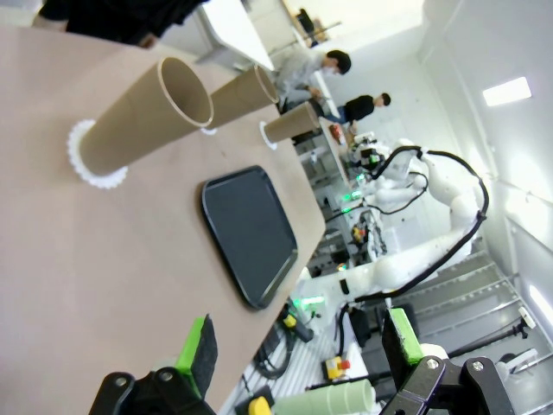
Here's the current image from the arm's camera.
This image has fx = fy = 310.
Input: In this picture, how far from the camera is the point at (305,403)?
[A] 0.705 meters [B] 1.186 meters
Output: A
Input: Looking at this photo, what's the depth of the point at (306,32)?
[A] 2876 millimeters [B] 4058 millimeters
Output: B
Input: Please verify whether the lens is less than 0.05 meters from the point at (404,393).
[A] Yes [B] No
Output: B
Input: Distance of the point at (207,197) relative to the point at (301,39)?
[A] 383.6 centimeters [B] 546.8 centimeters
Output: A
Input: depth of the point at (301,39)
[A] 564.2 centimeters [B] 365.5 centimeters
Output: B
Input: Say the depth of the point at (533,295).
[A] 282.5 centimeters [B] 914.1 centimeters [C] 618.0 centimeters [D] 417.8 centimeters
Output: A
